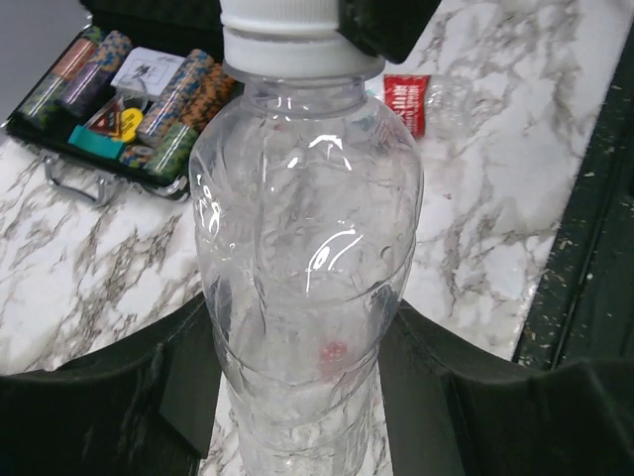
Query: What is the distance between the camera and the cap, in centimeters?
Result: About 6.1 cm
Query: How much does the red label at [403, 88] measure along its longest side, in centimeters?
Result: About 5.1 cm
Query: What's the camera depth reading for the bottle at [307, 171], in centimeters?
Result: About 7.1 cm
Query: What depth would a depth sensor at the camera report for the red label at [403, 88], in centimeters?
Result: About 39.7 cm
